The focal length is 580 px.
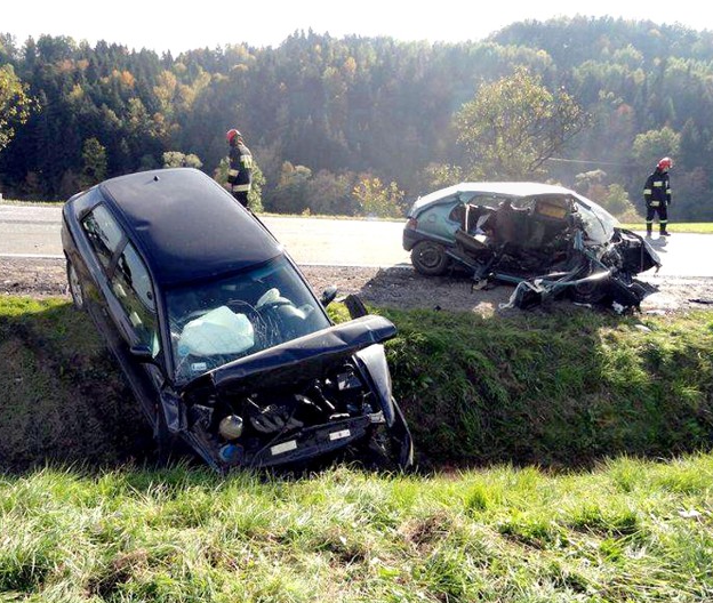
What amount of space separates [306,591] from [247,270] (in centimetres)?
297

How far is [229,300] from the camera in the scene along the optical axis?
15.9 feet

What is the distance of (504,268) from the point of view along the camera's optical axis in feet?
28.6

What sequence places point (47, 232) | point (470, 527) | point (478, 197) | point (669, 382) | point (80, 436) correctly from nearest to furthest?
point (470, 527)
point (80, 436)
point (669, 382)
point (478, 197)
point (47, 232)

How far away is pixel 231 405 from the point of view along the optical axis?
4.43 metres

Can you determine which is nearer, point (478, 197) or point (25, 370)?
point (25, 370)

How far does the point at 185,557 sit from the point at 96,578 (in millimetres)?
385

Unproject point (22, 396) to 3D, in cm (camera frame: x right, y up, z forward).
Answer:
(-330, -94, 573)

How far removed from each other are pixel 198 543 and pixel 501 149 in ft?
133

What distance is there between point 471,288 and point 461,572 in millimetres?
6200

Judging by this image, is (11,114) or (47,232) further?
(11,114)

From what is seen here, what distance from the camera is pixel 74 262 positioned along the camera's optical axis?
20.0 feet

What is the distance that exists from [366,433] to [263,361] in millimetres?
1048

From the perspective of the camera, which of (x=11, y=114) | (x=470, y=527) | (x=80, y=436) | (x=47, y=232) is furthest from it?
(x=11, y=114)

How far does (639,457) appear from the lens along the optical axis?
645cm

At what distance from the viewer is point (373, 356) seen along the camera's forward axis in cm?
516

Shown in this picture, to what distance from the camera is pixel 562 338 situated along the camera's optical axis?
738 centimetres

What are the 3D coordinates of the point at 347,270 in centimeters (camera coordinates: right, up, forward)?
(-14, 51, 938)

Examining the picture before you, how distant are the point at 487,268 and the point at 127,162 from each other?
74624 millimetres

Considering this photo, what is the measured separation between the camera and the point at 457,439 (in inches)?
252

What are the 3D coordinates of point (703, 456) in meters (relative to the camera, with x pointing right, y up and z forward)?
(3.16, -1.41, 5.31)

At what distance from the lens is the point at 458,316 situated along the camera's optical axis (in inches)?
300

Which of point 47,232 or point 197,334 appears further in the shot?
point 47,232
